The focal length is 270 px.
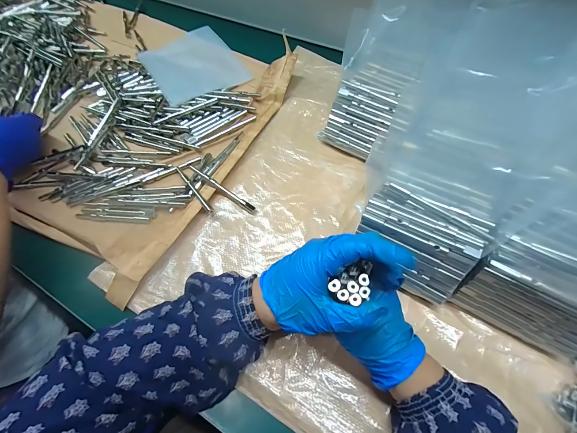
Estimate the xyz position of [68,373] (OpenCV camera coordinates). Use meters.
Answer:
(-0.181, 0.129, 0.225)

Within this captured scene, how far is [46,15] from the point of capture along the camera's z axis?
66.4 centimetres

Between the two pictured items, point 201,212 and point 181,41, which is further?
point 181,41

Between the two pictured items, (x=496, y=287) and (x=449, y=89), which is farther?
(x=449, y=89)

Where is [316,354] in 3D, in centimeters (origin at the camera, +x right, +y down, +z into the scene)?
(3.0, 14.8, 29.6)

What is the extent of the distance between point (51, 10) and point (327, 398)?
1011 mm

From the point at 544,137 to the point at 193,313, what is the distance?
0.419 meters

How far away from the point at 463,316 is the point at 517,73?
29.5cm

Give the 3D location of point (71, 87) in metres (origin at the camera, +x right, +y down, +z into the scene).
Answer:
(-0.427, -0.254, 0.540)

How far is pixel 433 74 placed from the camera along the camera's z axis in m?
0.356

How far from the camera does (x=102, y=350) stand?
0.240m

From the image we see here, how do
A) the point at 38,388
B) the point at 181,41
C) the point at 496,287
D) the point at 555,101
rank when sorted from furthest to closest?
the point at 181,41, the point at 555,101, the point at 496,287, the point at 38,388

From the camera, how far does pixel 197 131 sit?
0.462 meters

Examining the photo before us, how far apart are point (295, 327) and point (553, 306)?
235 millimetres

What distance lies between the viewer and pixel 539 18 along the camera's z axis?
319mm

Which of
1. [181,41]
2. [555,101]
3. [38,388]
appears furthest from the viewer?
[181,41]

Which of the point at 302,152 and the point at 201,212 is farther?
the point at 302,152

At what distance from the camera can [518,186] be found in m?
0.289

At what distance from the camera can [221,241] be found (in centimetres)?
36.5

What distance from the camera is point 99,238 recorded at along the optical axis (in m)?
0.361

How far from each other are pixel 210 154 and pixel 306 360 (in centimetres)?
32.6

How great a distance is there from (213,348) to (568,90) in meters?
0.467

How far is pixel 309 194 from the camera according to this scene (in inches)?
15.39
